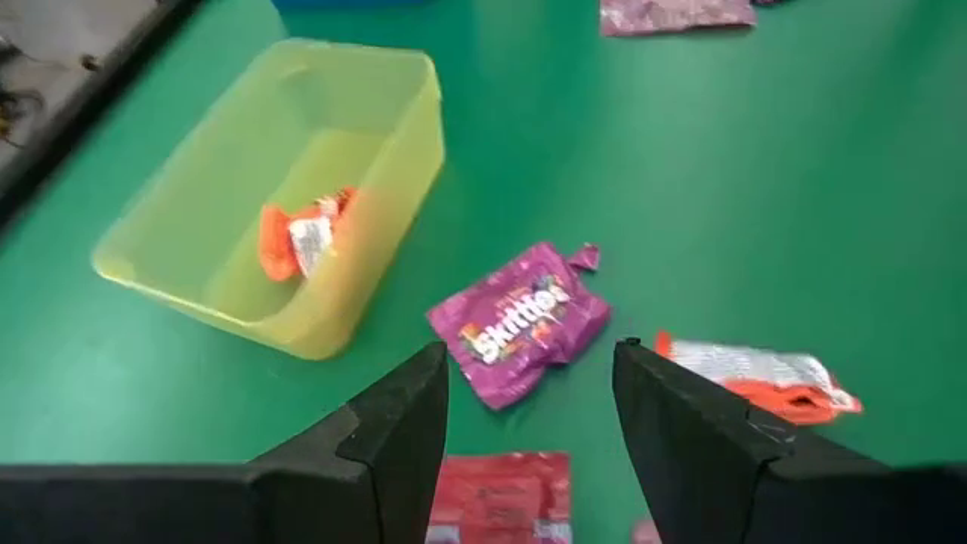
Hit the orange-and-white packet @ (756,375) from its left side, as seen in the image: would it move toward the picture's middle? Format: JSON Answer: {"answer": "no"}
If you spun the picture half a turn, which of the magenta packet @ (522,321) or the red packet @ (506,491) would sit lower in the frame? Format: JSON Answer: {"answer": "the magenta packet"}
In a NumPy image array indexed as img[row, col] with row 0 at the top, is the row index of the orange packet @ (304,233) larger than that of the red packet @ (506,491)? Format: JSON Answer: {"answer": "no"}
If the orange-and-white packet @ (756,375) were nudged away from the picture's centre line, which way would it travel, right or left? Format: JSON Answer: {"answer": "right"}
